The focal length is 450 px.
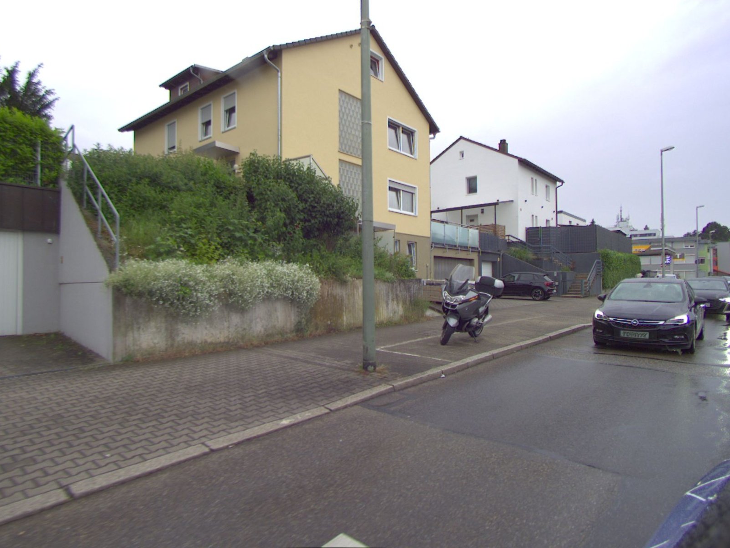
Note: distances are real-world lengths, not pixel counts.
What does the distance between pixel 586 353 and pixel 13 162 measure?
512 inches

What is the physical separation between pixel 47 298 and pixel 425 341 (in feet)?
28.7

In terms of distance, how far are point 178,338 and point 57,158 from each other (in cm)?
674

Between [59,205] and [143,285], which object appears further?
[59,205]

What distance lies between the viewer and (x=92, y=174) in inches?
350

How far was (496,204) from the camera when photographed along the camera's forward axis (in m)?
34.3

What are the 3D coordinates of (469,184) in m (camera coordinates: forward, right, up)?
(36.14, 8.18, 6.76)

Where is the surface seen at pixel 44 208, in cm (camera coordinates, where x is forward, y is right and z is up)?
(1004, -743, 145)

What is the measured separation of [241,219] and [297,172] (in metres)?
2.86

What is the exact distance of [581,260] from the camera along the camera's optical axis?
33191mm

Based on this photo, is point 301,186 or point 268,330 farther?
point 301,186

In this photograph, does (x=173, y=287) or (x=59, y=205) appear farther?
(x=59, y=205)

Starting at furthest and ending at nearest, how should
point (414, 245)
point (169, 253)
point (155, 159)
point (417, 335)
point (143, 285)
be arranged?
1. point (414, 245)
2. point (155, 159)
3. point (417, 335)
4. point (169, 253)
5. point (143, 285)

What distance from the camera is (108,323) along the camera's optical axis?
6.93 m

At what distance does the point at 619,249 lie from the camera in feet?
123

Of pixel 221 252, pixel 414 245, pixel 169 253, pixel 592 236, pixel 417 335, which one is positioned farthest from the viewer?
pixel 592 236

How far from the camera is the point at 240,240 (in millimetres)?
9316

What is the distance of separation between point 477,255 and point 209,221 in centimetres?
2130

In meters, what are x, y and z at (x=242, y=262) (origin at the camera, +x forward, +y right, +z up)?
(8.82, -2.42, 0.21)

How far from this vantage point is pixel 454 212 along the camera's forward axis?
3661 cm

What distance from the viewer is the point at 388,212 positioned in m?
20.8

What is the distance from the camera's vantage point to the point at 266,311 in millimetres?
9094

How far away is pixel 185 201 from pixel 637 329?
30.3 ft
